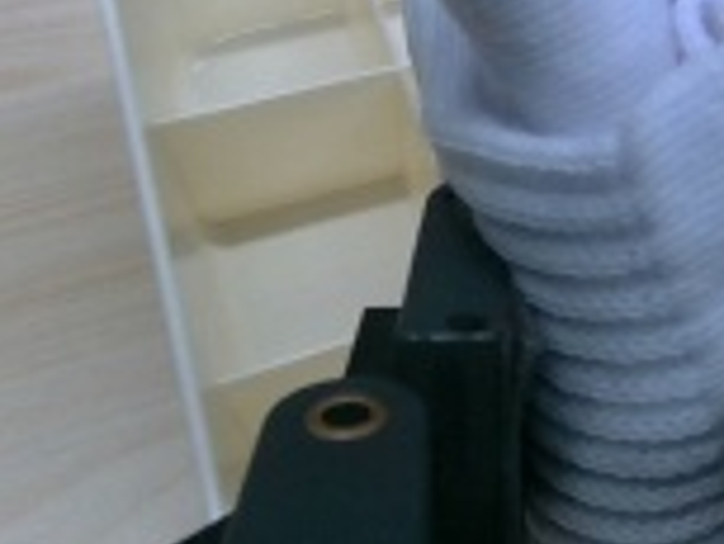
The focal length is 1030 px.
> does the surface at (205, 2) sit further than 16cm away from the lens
yes
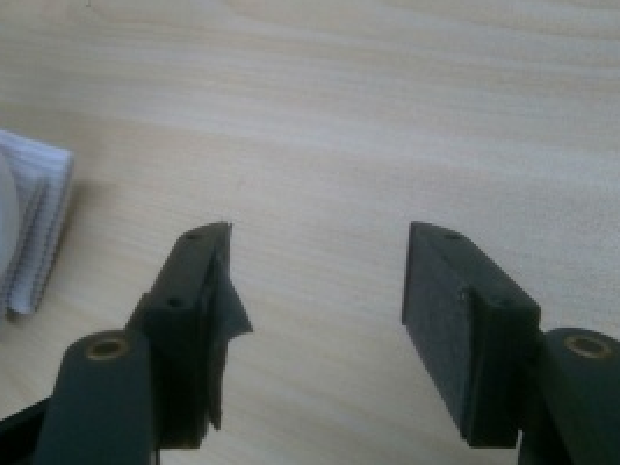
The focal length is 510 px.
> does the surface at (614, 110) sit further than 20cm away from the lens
no
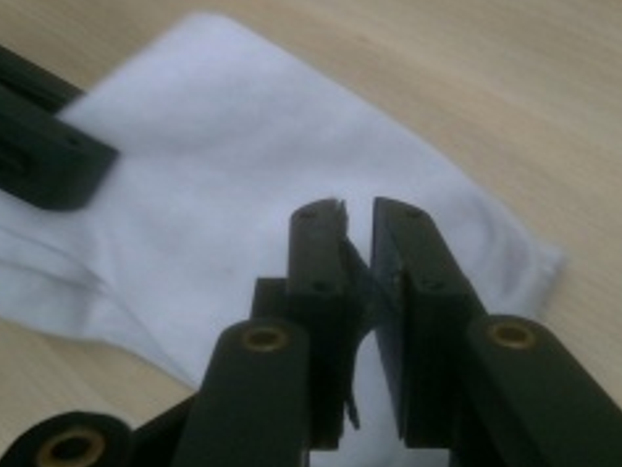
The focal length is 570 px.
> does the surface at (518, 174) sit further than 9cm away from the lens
yes
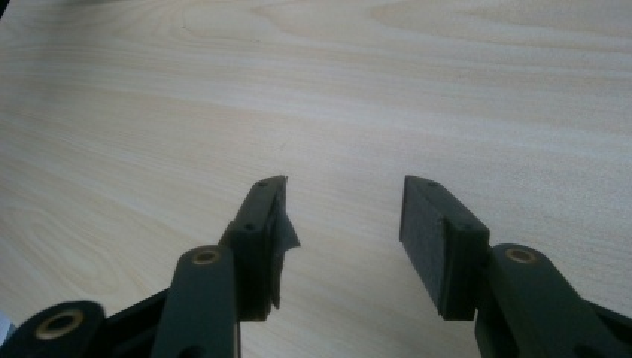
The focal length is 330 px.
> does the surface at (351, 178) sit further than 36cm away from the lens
no
